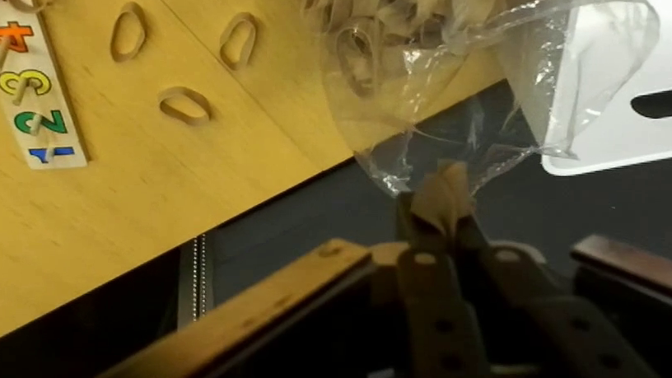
depth from camera for the spot at [177, 58]
Use centimeters. Roughly is fine.
52
what depth is the spot at [213, 77] at
Use centimeters. Roughly is fine.
54
Depth of the spot at [424, 20] from the viewer in centimeters? Roughly is fine.
32
What is the distance between the camera and the spot at [514, 232] in centimeters? Roughly is fine.
58
Could you tell me how far apart the spot at [655, 137] and the spot at [175, 149] really are in centimeters? Roughly is fine.
43
If I'm looking through this camera, how far away is the spot at [101, 116] in centimeters? Roughly is fine.
55
Pick the nearer of the spot at [655, 137] and the spot at [175, 149].
spot at [655, 137]
